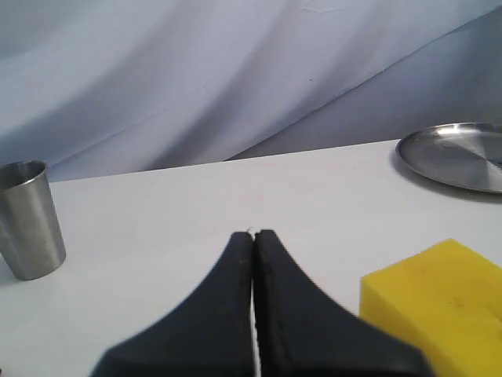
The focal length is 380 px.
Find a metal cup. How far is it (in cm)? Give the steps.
Position in the image: (30, 219)
Edges: (12, 164), (39, 277)
Span in the image = sqrt((39 - 12)^2 + (277 - 164)^2) = 116 px
Physical span: about 13.6 cm
Distance from the camera = focal length * physical span / span in the image = 380 * 13.6 / 116 = 44.6 cm
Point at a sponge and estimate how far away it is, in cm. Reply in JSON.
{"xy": [439, 301], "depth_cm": 22.7}
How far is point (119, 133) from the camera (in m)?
0.815
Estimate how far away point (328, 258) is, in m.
0.420
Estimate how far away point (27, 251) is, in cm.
43.3
